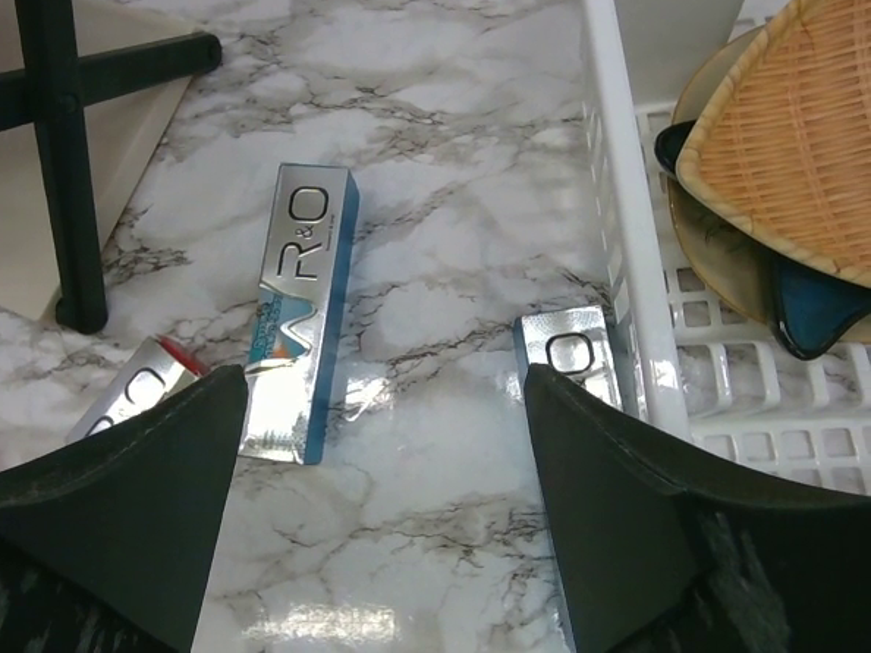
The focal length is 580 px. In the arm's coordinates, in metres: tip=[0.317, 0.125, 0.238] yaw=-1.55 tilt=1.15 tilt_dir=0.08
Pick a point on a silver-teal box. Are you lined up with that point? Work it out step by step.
Silver-teal box: pixel (299, 316)
Where the gripper would land, going straight down: (446, 431)
Offset right in the picture ≈ -0.084 m
Offset up in the picture ≈ 0.067 m
Picture right, in the arm's axes = (cos(yaw), sin(yaw)) = (cos(-1.55), sin(-1.55)) = (0.021, -1.000)
Picture up, in the arm's axes = (-sin(yaw), cos(yaw)) = (1.000, 0.021)
Move = offset right × picture right + offset up × picture up = -0.084 × (0.021, -1.000) + 0.067 × (1.000, 0.021) = (0.065, 0.085) m
Goal = tip + move = (0.317, 0.125) + (0.065, 0.085) = (0.382, 0.210) m
Length of the move = √(0.065² + 0.085²) = 0.107 m
Lined up (within 0.02 m)? 0.107 ≥ 0.02, so no
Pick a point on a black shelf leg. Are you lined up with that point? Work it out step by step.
Black shelf leg: pixel (57, 140)
Where the gripper would land, going straight down: (446, 431)
Offset right in the picture ≈ -0.205 m
Offset up in the picture ≈ 0.155 m
Picture right, in the arm's axes = (cos(yaw), sin(yaw)) = (cos(-1.55), sin(-1.55)) = (0.021, -1.000)
Picture up, in the arm's axes = (-sin(yaw), cos(yaw)) = (1.000, 0.021)
Move = offset right × picture right + offset up × picture up = -0.205 × (0.021, -1.000) + 0.155 × (1.000, 0.021) = (0.151, 0.208) m
Goal = tip + move = (0.317, 0.125) + (0.151, 0.208) = (0.468, 0.333) m
Length of the move = √(0.151² + 0.208²) = 0.257 m
Lined up (within 0.02 m)? 0.257 ≥ 0.02, so no
